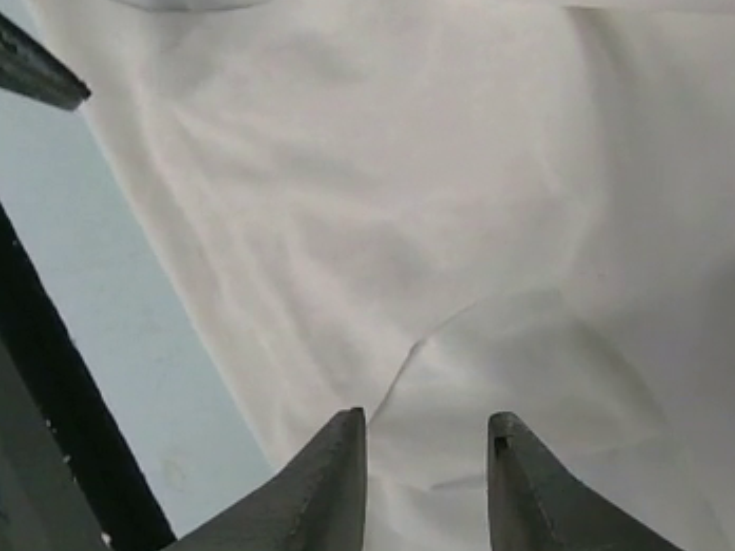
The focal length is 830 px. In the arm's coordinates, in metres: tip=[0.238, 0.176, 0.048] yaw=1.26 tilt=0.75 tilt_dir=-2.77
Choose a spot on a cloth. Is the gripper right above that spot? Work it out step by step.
Cloth: pixel (668, 140)
Spot straight below the gripper: (511, 365)
Offset right in the image: about 0.031 m
Offset up in the image: about 0.049 m
Image right, in the arm's axes = (cos(yaw), sin(yaw)) = (cos(1.26), sin(1.26)) = (0.306, 0.952)
Image up, in the arm's axes = (-sin(yaw), cos(yaw)) = (-0.952, 0.306)
Move = offset right * image right + offset up * image up = 0.031 * (0.306, 0.952) + 0.049 * (-0.952, 0.306) = (-0.037, 0.045) m
Target = tip + move = (0.238, 0.176) + (-0.037, 0.045) = (0.201, 0.221) m
Length of the move = sqrt((-0.037)^2 + 0.045^2) = 0.058 m
Lined up (within 0.02 m)? 0.058 >= 0.02, so no
